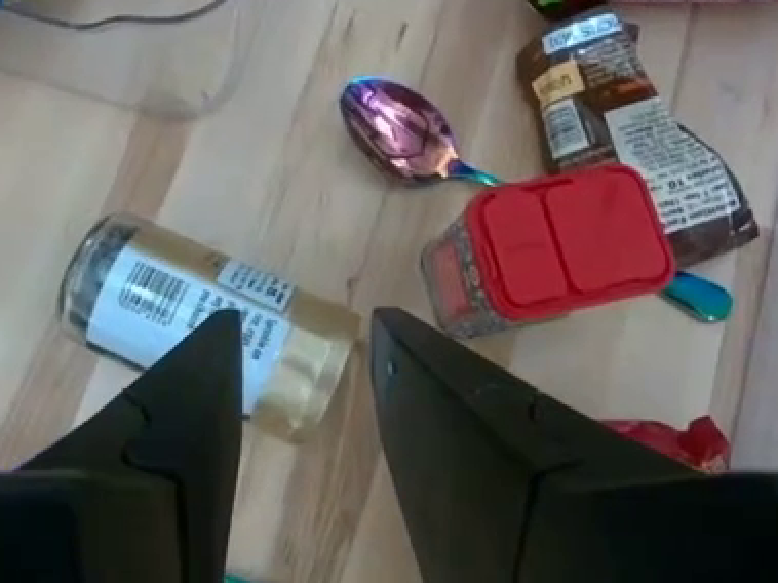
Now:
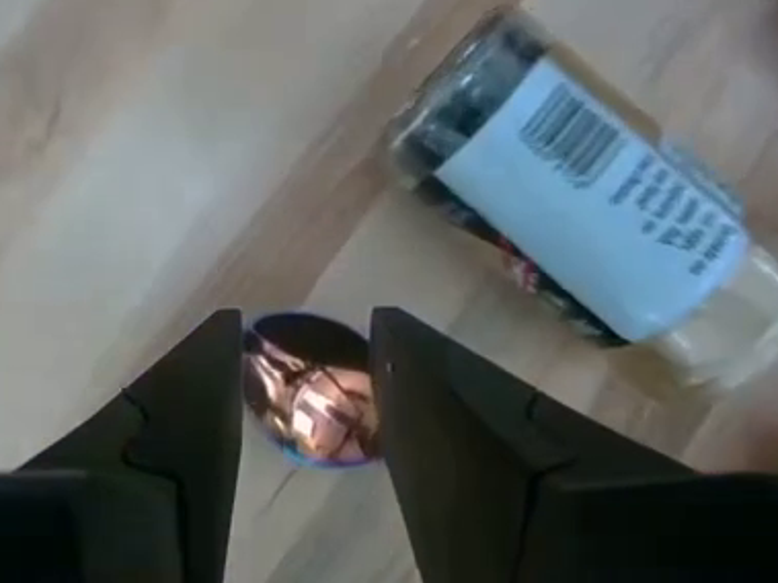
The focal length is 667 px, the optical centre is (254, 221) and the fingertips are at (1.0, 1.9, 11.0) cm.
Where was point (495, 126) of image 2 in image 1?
[103, 298]
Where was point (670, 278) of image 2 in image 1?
[244, 366]
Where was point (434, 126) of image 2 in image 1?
[77, 304]
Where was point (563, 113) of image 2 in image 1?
[143, 279]
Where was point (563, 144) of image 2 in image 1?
[147, 300]
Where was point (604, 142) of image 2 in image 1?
[174, 290]
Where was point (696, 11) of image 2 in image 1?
[295, 154]
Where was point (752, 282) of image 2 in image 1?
[300, 349]
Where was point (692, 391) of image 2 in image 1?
[299, 433]
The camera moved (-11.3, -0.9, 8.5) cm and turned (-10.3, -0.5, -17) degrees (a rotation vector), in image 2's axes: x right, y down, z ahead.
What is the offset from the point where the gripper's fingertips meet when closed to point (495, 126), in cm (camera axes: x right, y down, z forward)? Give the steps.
Match in image 1: (103, 298)
Lens distortion: small
With the camera's turn undone = (103, 298) rotated by (10.3, 0.5, 17) degrees = (111, 133)
Parallax in x = 111 - 495 = -384 px
Pixels from centre = 111 - 254 = -143 px
Depth = (focal length * move right - pixels from centre * move ahead) / parallax = (667 * (-11.3) - (-143) * 8.5) / (-384) = (-7537.1 - (-1215.5)) / (-384) = -6321.6 / (-384) = 16.5 cm
Right of the camera = (x - centre x) * depth / focal length = (495 - 254) * 16.5 / 667 = 6.0 cm
Down from the camera = (y - centre y) * depth / focal length = (126 - 221) * 16.5 / 667 = -2.4 cm
Offset = (right, down, depth) - fingertips = (6.0, -2.4, 16.5) - (1.0, 1.9, 11.0) = (5.0, -4.3, 5.5) cm
Between the fingers? no
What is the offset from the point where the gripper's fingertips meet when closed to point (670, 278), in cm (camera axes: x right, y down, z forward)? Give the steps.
Match in image 1: (244, 366)
Lens distortion: small
With the camera's turn undone = (244, 366) rotated by (10.3, 0.5, 17) degrees = (226, 237)
Parallax in x = 226 - 670 = -444 px
Pixels from centre = 226 - 254 = -28 px
Depth = (focal length * move right - pixels from centre * move ahead) / parallax = (667 * (-11.3) - (-28) * 8.5) / (-444) = (-7537.1 - (-238)) / (-444) = -7299.1 / (-444) = 16.4 cm
Right of the camera = (x - centre x) * depth / focal length = (670 - 254) * 16.4 / 667 = 10.2 cm
Down from the camera = (y - centre y) * depth / focal length = (278 - 221) * 16.4 / 667 = 1.4 cm
Offset = (right, down, depth) - fingertips = (10.2, 1.4, 16.4) - (1.0, 1.9, 11.0) = (9.2, -0.5, 5.4) cm
Between the fingers? no
